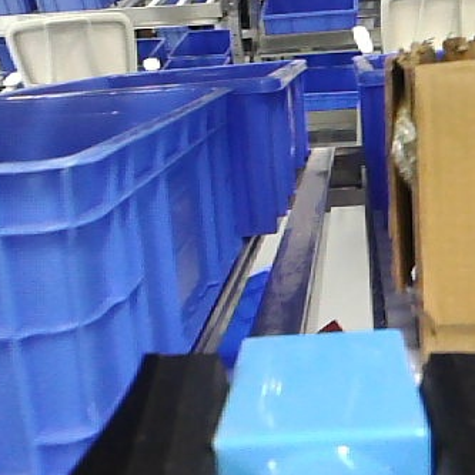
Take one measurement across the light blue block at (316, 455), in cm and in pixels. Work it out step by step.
True span ≈ 2.7 cm
Opposite edges: (217, 455), (430, 455)
Span in pixels = 430 − 217 = 213 px
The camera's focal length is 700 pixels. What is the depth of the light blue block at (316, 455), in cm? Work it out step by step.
Depth = focal length × true span / span in pixels = 700 × 2.7 / 213 = 8.9 cm
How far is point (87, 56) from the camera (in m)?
2.61
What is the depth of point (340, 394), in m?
0.10
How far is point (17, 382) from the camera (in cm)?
32.9
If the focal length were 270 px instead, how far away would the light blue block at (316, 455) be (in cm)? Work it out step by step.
Depth = focal length × true span / span in pixels = 270 × 2.7 / 213 = 3.4 cm
